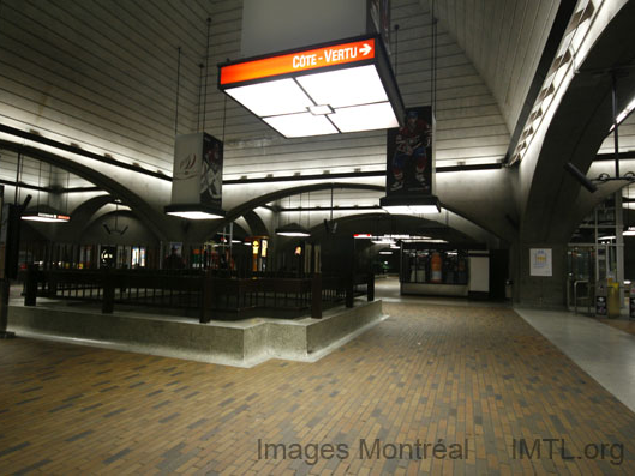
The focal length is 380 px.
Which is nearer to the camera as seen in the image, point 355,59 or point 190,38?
point 355,59

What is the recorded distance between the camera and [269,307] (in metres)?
6.48

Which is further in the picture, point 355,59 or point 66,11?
point 66,11

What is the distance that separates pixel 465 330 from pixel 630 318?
5.79 meters

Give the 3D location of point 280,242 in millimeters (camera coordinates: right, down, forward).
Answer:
(-2244, 289, 22699)

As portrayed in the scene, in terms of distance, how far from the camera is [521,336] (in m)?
7.61

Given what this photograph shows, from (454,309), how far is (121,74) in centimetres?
1242

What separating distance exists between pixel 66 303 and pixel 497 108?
11846 mm

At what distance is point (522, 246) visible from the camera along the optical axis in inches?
514

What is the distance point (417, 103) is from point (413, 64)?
133 cm

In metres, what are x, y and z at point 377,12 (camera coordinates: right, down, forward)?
(0.59, -2.23, 3.71)

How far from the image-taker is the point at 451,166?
1331cm

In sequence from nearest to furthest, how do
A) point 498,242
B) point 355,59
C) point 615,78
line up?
point 355,59, point 615,78, point 498,242

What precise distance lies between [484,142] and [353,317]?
316 inches

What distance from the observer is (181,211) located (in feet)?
30.7

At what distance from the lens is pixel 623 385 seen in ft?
14.6

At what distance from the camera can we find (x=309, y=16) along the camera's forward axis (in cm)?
371

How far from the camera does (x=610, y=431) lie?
3187mm

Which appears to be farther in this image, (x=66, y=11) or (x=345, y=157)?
(x=345, y=157)

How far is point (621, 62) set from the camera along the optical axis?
5373mm

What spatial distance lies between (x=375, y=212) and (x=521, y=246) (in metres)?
8.97

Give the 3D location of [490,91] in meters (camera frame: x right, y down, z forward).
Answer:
(4.92, -4.17, 10.67)

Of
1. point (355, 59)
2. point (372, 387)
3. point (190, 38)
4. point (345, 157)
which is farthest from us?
point (345, 157)
